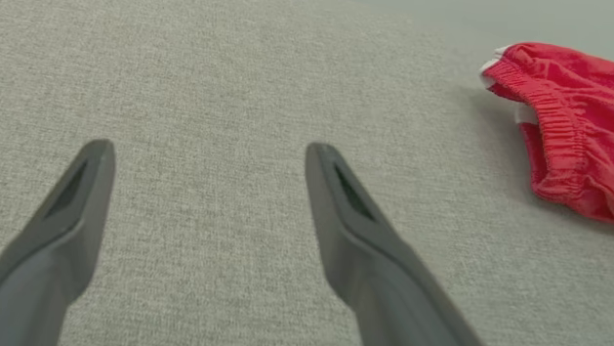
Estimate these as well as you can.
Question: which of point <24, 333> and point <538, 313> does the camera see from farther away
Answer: point <538, 313>

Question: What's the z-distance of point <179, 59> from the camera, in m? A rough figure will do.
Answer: 0.27

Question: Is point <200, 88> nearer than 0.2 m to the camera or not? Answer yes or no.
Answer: no

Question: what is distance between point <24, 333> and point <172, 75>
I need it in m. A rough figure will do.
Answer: 0.22

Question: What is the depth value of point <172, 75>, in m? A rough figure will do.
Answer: 0.26

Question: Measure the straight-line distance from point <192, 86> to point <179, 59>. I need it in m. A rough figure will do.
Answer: 0.03

